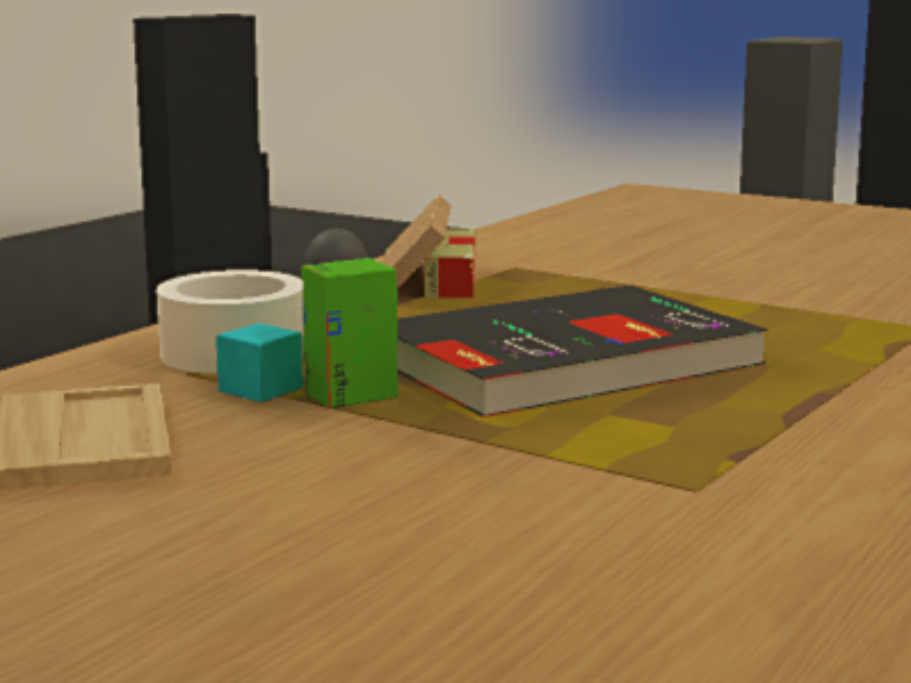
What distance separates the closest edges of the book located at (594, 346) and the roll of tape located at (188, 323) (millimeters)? 44 mm.
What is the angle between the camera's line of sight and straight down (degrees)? 75 deg.
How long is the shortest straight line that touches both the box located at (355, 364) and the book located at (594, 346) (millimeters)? 25 mm.
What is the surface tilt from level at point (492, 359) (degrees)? 0 deg.
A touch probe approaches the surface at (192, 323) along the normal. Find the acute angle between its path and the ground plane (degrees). 0 deg.
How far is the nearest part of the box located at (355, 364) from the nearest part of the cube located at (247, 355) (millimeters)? 8 mm.
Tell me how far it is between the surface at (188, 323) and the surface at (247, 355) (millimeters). 80 mm.
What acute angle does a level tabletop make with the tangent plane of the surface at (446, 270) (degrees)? 88 deg.
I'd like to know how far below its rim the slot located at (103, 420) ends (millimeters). 5 mm.
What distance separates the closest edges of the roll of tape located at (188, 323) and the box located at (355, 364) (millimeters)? 61 mm.
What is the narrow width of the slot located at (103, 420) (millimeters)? 47 mm.
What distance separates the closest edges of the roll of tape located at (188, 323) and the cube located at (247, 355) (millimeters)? 16 mm.
